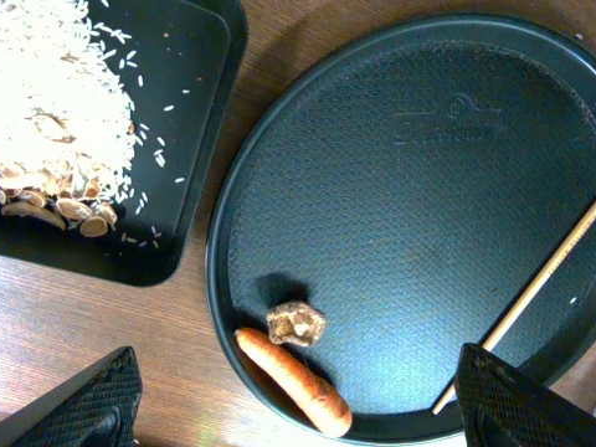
The range from the camera to the spot at pixel 455,180 is 12.3in.
Taking depth into account, the spot at pixel 58,118 and the spot at pixel 118,288 are 5.0in apart.
Between the spot at pixel 246,123 and the spot at pixel 287,345, the object deeper in the scene is the spot at pixel 287,345.
The spot at pixel 287,345 and the spot at pixel 455,180 are 7.5in apart.
The vector from the spot at pixel 209,188 to the spot at pixel 501,183 has a length of 9.0in.
For the spot at pixel 58,118 versus the spot at pixel 118,288, closer to the camera is the spot at pixel 58,118.
The estimated depth of the spot at pixel 501,183 from the camera is 12.6in.
